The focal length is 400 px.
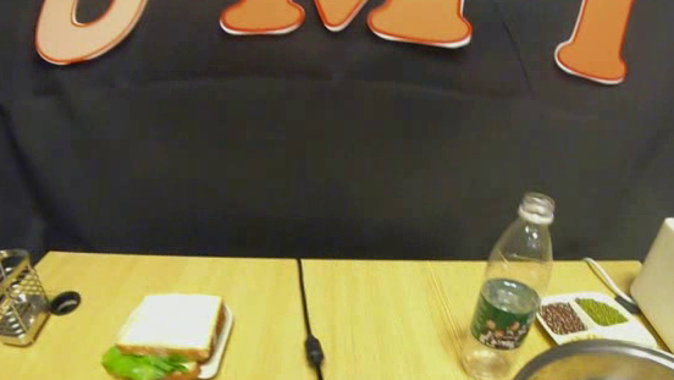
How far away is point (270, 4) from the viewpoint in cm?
50.0

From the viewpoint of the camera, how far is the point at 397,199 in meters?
0.64

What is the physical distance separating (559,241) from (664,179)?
10.76 inches

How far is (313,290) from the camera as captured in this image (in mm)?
522

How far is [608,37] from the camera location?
1.582ft

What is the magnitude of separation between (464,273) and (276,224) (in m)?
0.32

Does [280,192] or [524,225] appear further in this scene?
[280,192]

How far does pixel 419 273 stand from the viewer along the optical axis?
57.2cm

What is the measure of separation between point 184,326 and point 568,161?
2.124 ft

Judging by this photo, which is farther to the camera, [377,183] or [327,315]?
[377,183]

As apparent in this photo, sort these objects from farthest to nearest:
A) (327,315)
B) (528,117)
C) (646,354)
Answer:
(528,117) > (327,315) > (646,354)

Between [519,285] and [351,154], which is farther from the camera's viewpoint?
[351,154]

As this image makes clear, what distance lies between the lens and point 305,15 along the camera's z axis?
1.684 ft

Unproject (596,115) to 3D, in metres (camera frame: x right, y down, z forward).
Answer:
(0.426, -0.164, 0.549)

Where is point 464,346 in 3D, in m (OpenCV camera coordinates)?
(0.135, 0.196, 0.381)

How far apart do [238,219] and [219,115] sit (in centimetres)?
19.7

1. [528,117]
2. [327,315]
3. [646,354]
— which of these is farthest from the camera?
[528,117]

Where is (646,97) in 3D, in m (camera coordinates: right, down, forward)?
(0.518, -0.216, 0.511)

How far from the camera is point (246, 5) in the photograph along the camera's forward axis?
1.639 ft

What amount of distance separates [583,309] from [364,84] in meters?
0.49

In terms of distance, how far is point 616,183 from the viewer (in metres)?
0.60

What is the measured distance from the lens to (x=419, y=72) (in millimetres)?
551

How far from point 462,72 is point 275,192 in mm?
358
